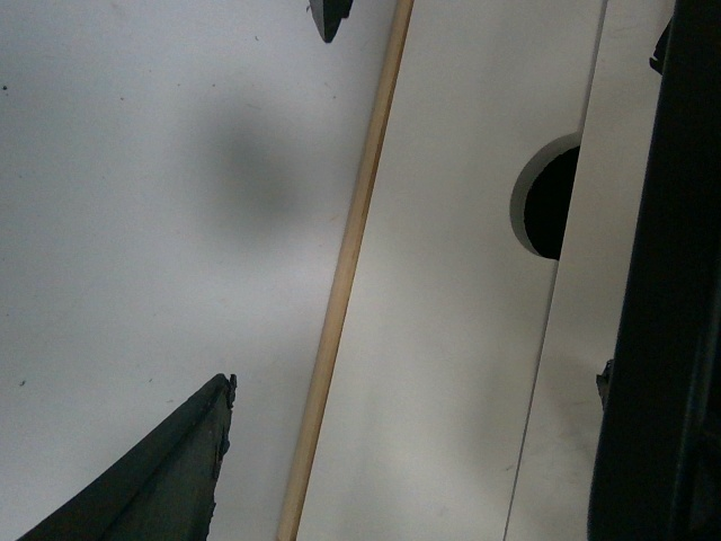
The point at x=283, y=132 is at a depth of twenty-two centimetres.
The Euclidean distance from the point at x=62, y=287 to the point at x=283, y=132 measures twelve centimetres.
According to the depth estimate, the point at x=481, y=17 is nineteen centimetres from the camera.
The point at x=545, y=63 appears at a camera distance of fifteen centimetres.
